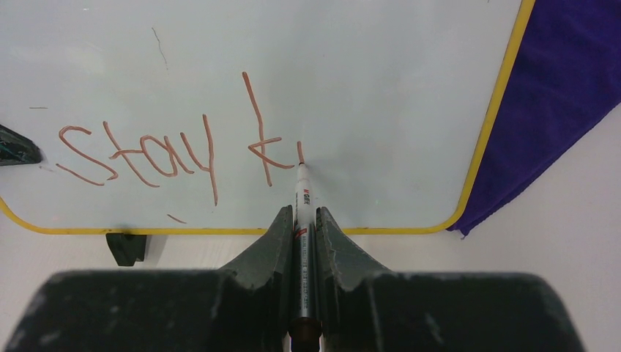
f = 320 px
How far away from the viewer does the spot at pixel [188, 162] sit? Give it in millimetres. 215 millimeters
Estimate the camera's range to the spot at pixel [529, 62]. Give it in millimetres. 295 millimeters
What depth would a depth sensor at the camera report for the spot at pixel [118, 216]? Give it in millimetres. 243 millimeters
Need the closer of the spot at pixel [438, 53] and the spot at pixel [561, 181] to the camera. The spot at pixel [438, 53]
What's the depth to the spot at pixel [96, 331]? Give it in millimetres. 31 millimeters
quick q: the spot at pixel [414, 246] under 200 millimeters from the cam? Yes or no? No
For the log: distance between the spot at pixel [188, 162] and the spot at pixel [529, 62]? Give it in millimetres. 316 millimeters
I need the actual distance from the spot at pixel [118, 216] to the spot at pixel [414, 246], not the on-screen one. Give it in millimetres. 237 millimeters
